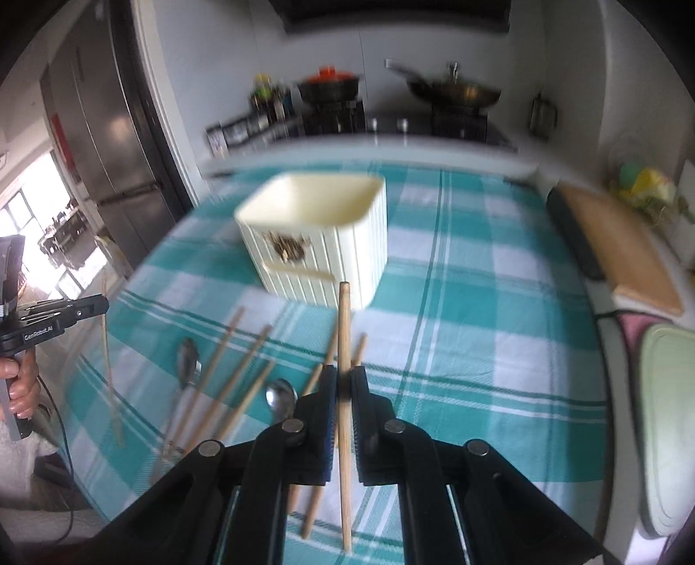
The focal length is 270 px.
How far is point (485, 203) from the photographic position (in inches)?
19.14

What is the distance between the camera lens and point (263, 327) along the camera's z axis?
0.333 meters

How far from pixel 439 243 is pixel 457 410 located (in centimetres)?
26.3

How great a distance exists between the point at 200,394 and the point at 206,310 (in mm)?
138

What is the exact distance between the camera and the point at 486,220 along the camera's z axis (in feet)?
1.459

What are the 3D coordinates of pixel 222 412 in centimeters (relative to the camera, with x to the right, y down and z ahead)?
(-14.1, 14.4, 25.4)

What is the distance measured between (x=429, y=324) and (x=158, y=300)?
1.465 ft

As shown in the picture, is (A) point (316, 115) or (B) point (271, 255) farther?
(A) point (316, 115)

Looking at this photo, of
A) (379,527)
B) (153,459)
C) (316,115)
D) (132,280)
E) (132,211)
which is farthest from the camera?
(132,211)

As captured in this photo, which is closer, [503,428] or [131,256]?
[503,428]

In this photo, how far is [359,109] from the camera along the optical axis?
0.851 meters

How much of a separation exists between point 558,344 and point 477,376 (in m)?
0.132

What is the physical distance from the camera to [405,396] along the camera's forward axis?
0.252 metres

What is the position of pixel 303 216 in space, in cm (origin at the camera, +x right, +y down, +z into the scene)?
(-6.4, -9.6, 38.4)

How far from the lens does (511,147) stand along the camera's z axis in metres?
0.597

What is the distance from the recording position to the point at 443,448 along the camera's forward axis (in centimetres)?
6.3

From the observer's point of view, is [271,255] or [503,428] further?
[271,255]

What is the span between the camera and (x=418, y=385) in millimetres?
259

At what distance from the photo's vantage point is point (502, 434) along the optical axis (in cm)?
20.4

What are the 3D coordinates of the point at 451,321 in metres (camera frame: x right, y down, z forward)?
(0.127, 0.046, 0.308)

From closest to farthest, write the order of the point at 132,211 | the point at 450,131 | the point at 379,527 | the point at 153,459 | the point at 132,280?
1. the point at 379,527
2. the point at 153,459
3. the point at 132,280
4. the point at 450,131
5. the point at 132,211

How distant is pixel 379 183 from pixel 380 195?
31 millimetres

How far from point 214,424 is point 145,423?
11.5 cm
